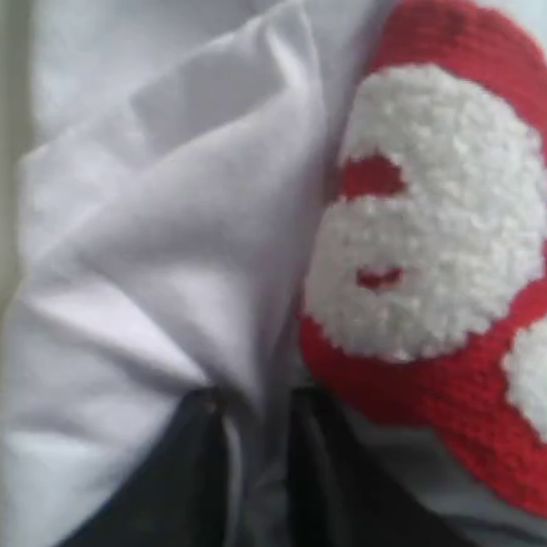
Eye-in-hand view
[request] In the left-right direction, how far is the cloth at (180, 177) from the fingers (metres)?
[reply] 0.014 meters left.
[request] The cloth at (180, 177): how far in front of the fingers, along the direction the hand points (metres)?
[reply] 0.013 meters.
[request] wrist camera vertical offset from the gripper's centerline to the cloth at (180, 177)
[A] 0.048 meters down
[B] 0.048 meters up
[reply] [B] 0.048 meters up
